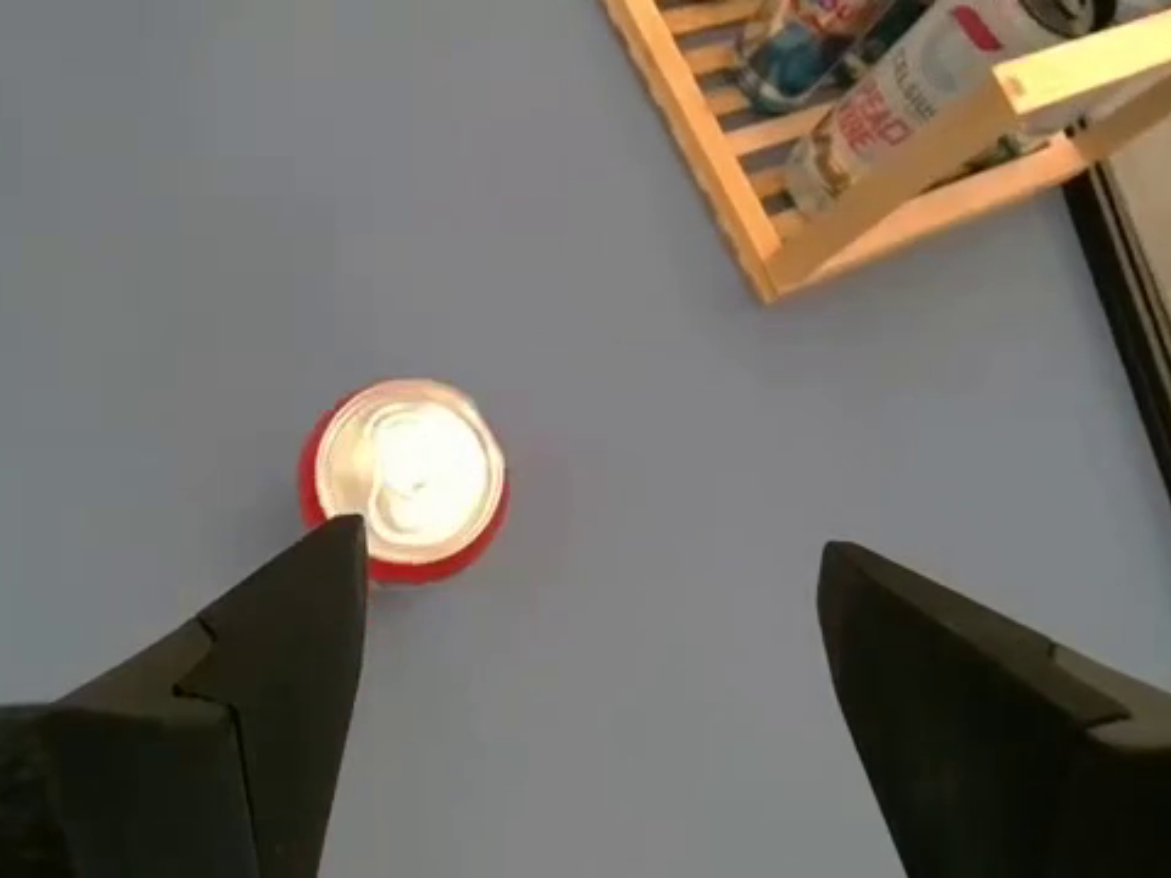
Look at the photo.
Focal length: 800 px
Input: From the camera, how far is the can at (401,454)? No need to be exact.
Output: I'd say 23 centimetres.
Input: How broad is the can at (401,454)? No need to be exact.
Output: Around 6 centimetres, I'd say.
